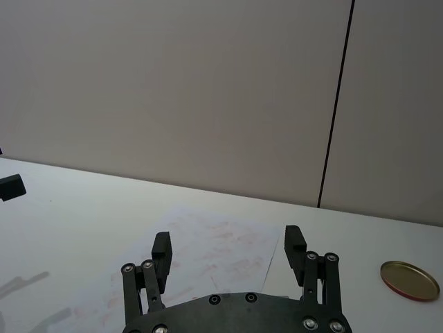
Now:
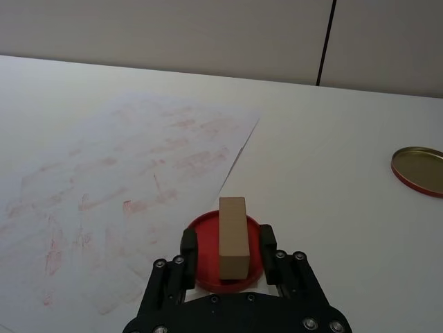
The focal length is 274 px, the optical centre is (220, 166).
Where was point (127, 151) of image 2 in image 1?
[186, 257]
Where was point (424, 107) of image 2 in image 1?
[398, 229]
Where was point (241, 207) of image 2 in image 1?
hidden
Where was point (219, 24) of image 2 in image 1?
[247, 163]
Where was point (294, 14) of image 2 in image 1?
[301, 161]
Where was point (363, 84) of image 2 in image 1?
[352, 209]
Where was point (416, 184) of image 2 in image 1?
[401, 290]
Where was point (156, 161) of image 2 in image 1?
[210, 265]
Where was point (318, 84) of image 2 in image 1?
[318, 206]
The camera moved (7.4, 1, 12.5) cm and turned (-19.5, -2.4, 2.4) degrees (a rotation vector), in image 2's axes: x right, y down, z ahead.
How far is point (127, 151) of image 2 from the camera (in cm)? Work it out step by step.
Match in image 1: (186, 257)
Lens distortion: small
Corrected for the turn = (186, 257) rotated by (19.5, 2.4, -2.4) degrees = (201, 161)
Shift in x = 201 − 127 = 74 px
Pixels from centre = 201 − 220 = -19 px
Depth = (focal length × move right − pixels from centre × move ahead) / shift = (274 × 7.4 − (-19) × 12.5) / 74 = (2027.6 − (-237.5)) / 74 = 2265.1 / 74 = 30.6 cm
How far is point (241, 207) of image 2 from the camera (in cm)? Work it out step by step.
Match in image 1: hidden, so can't triangulate
Estimated depth ≈ 18.0 cm
